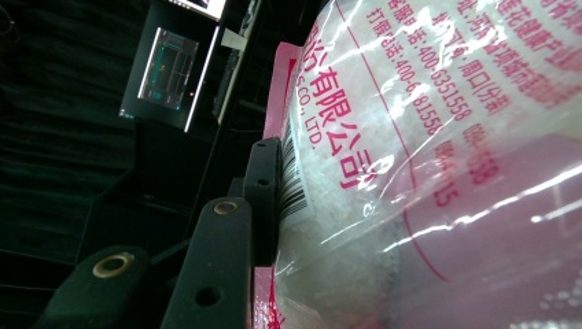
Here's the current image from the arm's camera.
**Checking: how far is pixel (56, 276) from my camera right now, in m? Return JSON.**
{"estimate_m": 1.82}

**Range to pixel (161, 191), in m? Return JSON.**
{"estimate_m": 1.67}

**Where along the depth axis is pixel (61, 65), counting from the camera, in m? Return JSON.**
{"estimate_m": 1.77}

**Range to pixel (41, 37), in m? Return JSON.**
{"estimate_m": 1.74}

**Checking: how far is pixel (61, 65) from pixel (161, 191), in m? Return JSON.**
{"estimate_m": 0.99}

